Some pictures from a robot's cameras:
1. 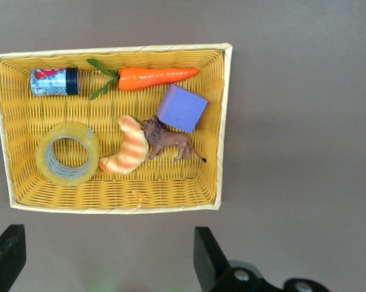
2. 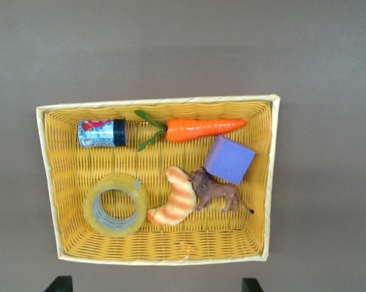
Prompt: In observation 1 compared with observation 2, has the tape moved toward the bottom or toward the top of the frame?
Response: Toward the top

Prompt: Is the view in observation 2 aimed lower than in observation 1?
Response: No

